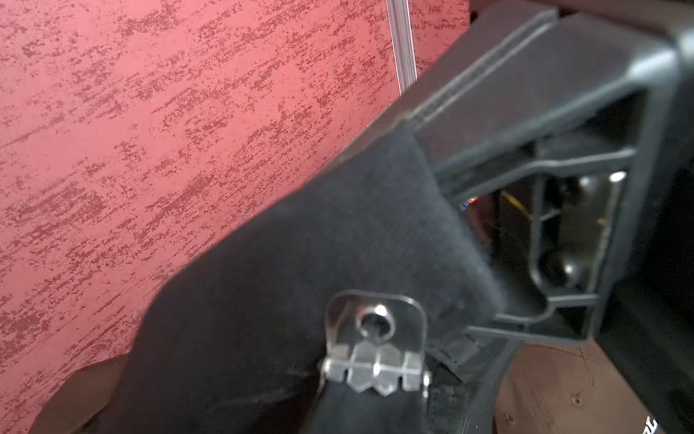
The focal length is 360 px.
Check which of the spot at (52,428) and the spot at (98,16) is farther from the camera. Answer: The spot at (98,16).
What depth does the camera see the spot at (58,371) at? Answer: 504 millimetres.
Please verify whether the lens is less than 200 millimetres from the spot at (686,400). True or false? Answer: True.
Which of the spot at (230,163) and the spot at (409,51) is at the front, depth-wise? Answer: The spot at (230,163).
